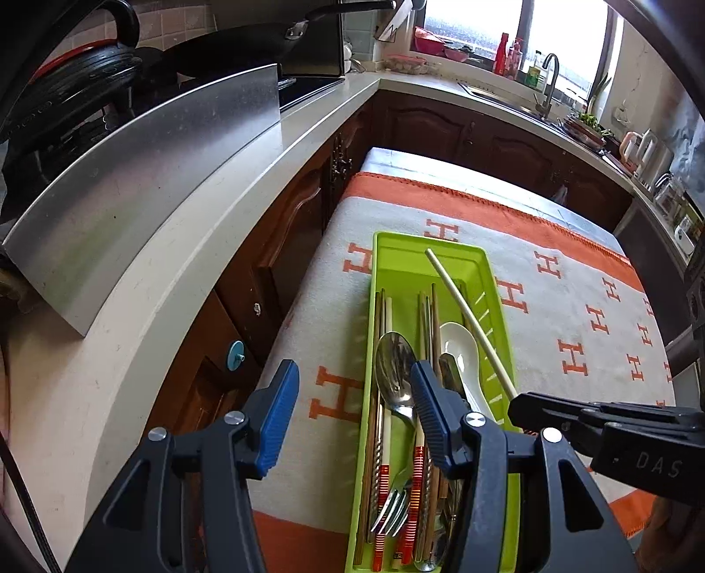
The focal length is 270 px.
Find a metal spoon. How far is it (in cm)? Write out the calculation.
Position in the image: (393, 366)
Edge pixels: (394, 414), (396, 332)
Size in pixels = √((396 - 394)² + (414 - 332)²) = 82 px
True size ≈ 6.4 cm
Distance = focal length · true size / size in pixels = 270 · 6.4 / 82 = 21.1 cm
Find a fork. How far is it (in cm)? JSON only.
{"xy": [390, 507], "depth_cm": 14.6}
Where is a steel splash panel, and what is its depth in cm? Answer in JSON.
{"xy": [146, 176], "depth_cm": 13.9}
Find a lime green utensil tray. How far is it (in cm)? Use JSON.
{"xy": [500, 318], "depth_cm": 20.7}
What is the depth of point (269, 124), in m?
0.286
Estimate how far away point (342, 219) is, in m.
0.332
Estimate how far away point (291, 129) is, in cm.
28.7
